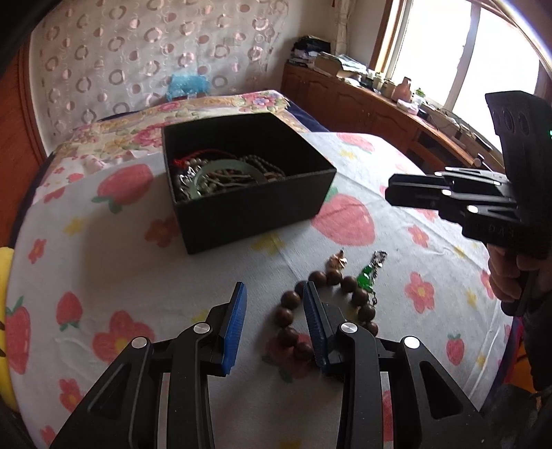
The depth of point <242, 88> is 1691 millimeters.
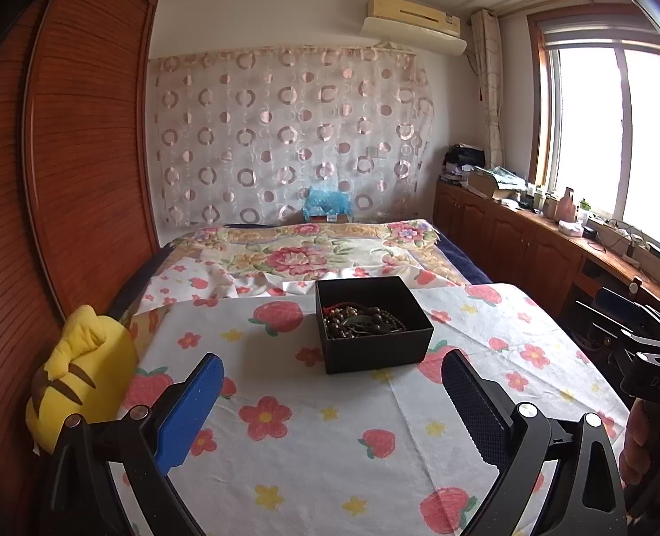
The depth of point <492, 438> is 59 millimeters.
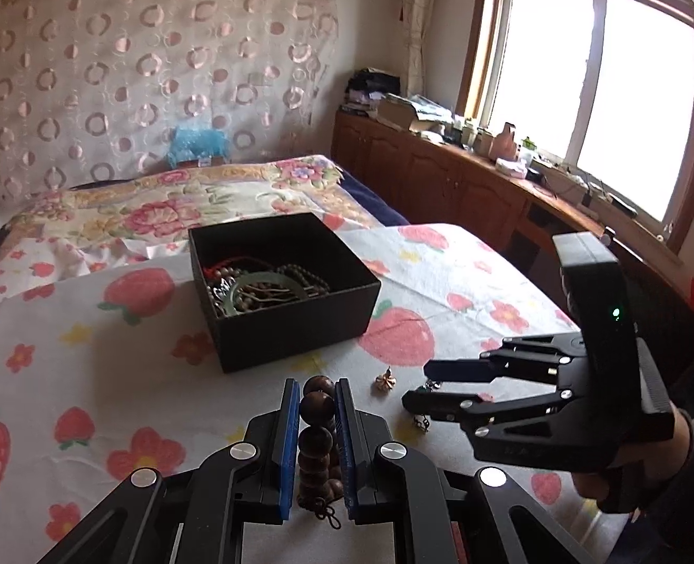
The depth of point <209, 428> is 183 millimeters.
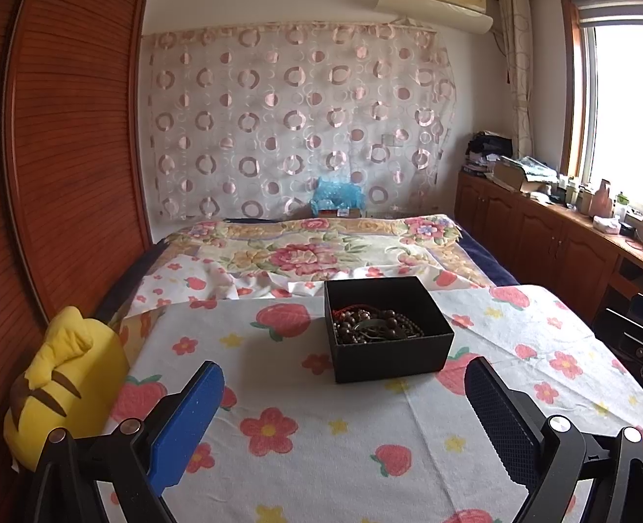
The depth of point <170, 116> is 1801 millimeters.
